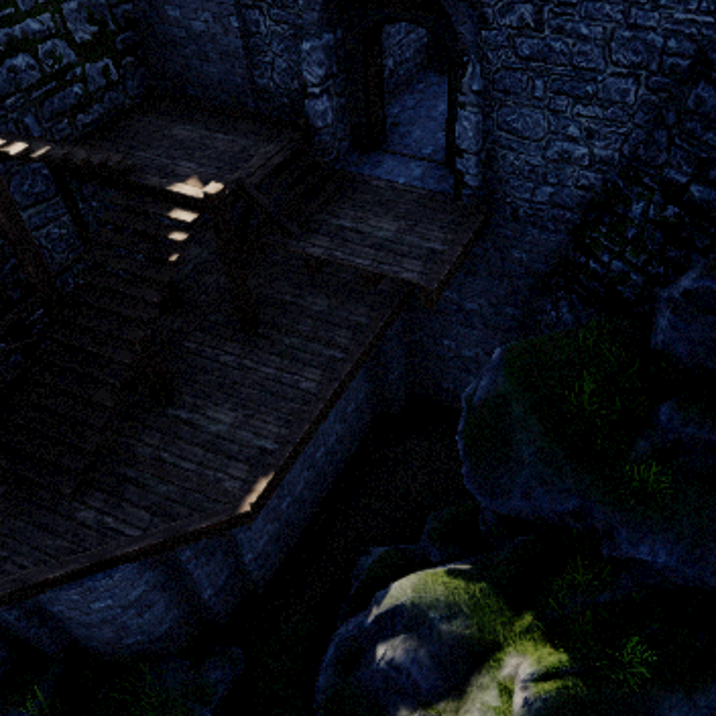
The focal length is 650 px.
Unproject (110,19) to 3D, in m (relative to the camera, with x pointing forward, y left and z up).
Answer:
(14.08, 4.69, 6.48)

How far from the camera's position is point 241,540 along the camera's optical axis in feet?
41.5

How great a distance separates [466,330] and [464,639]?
300 inches

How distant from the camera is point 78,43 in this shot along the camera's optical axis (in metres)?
13.6

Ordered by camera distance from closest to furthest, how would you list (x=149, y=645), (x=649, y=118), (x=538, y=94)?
(x=649, y=118) → (x=538, y=94) → (x=149, y=645)

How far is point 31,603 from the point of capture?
11365 mm

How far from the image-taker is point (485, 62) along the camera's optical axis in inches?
457

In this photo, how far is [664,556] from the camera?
908cm

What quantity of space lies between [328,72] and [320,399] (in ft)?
20.9

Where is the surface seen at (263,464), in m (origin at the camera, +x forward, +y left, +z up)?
(11.74, 1.64, -1.95)

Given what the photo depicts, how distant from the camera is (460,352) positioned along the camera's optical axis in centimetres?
1619

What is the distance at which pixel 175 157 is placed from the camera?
43.9 feet

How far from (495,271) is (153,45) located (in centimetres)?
848

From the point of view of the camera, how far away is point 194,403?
1296 cm

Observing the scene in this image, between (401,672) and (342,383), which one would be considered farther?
(342,383)

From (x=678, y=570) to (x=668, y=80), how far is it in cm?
767

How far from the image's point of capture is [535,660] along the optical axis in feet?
30.7

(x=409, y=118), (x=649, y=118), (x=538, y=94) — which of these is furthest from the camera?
(x=409, y=118)

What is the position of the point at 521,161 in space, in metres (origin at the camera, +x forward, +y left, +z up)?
(12.40, -3.13, 3.63)

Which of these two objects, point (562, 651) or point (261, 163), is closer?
point (562, 651)

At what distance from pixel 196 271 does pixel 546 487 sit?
9.88m

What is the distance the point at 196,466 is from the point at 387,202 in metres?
6.32

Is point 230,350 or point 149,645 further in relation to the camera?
point 230,350
